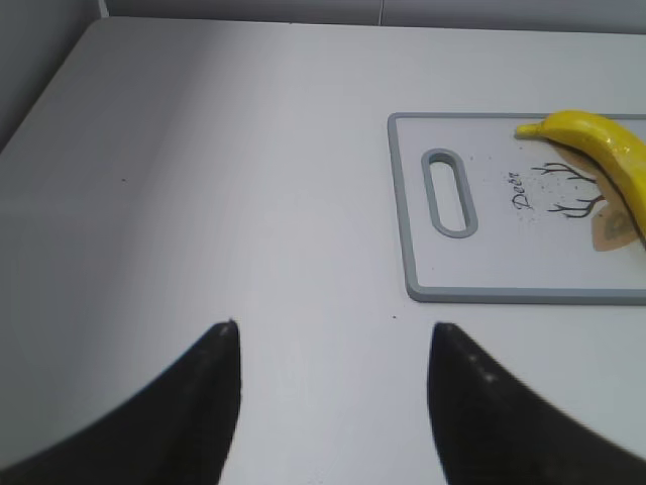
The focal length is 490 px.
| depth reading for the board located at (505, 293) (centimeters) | 39 |
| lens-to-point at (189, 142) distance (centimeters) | 50 |
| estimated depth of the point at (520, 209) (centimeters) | 44 |
